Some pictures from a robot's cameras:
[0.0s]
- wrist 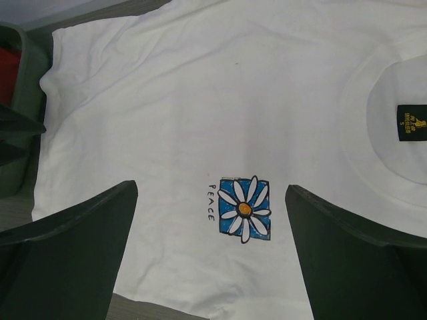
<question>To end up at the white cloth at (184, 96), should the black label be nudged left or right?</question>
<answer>Left.</answer>
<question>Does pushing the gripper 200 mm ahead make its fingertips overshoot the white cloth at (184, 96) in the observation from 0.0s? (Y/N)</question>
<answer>N.</answer>
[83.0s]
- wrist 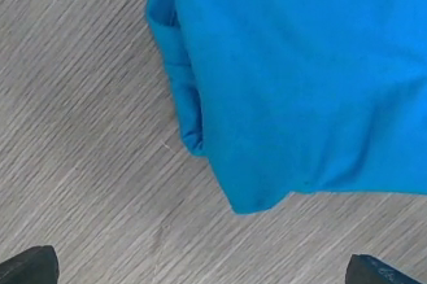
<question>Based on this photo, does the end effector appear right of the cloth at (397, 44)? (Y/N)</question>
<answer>N.</answer>
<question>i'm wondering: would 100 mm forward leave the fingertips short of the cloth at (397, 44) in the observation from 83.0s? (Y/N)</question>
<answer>N.</answer>
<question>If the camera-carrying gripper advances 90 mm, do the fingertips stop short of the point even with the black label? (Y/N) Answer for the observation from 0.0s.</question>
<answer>Y.</answer>
